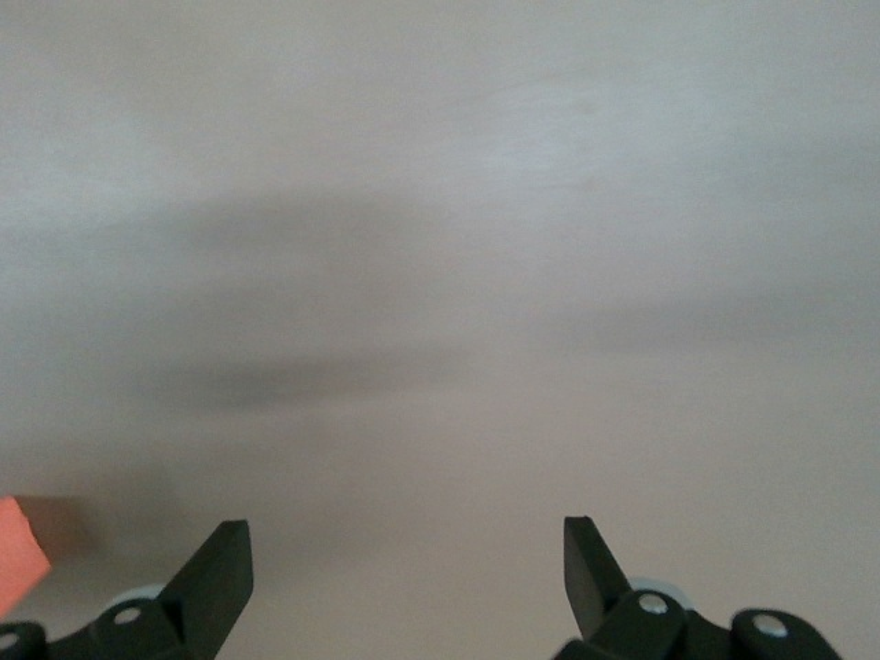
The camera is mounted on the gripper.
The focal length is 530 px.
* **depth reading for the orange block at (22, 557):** 38 cm
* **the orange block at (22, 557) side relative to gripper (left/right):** left
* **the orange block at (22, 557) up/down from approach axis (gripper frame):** 13 cm down
